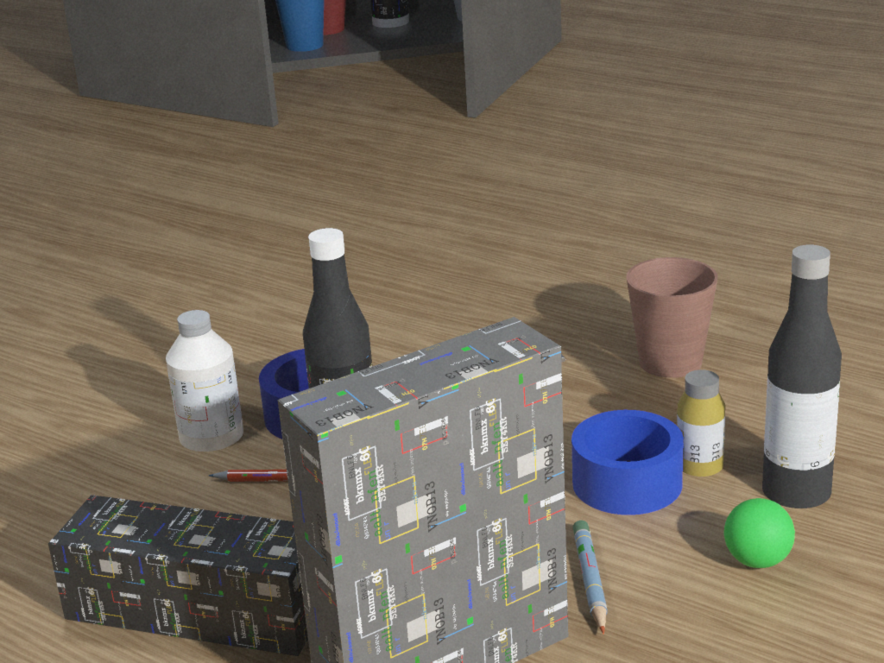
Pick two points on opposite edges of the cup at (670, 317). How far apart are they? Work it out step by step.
Real span ≈ 7.6 cm
Edge pixels: (634, 323), (711, 311)
Span in the image = √((711 - 634)² + (323 - 311)²) = 78 px
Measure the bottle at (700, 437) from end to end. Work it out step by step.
Real span ≈ 9.7 cm
Edge pixels: (700, 369), (700, 476)
Span in the image = 476 - 369 = 107 px
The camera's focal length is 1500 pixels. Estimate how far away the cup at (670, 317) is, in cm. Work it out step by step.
Depth = focal length · real span / span in the image = 1500 · 7.6 / 78 = 146.2 cm
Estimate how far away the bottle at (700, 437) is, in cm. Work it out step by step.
Depth = focal length · real span / span in the image = 1500 · 9.7 / 107 = 136.0 cm
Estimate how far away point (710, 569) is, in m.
1.232
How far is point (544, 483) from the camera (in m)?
1.088
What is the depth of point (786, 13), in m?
2.603
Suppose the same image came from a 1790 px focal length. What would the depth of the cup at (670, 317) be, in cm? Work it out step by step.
Depth = focal length · real span / span in the image = 1790 · 7.6 / 78 = 174.4 cm
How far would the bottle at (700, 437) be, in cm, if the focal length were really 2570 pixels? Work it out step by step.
Depth = focal length · real span / span in the image = 2570 · 9.7 / 107 = 233.0 cm
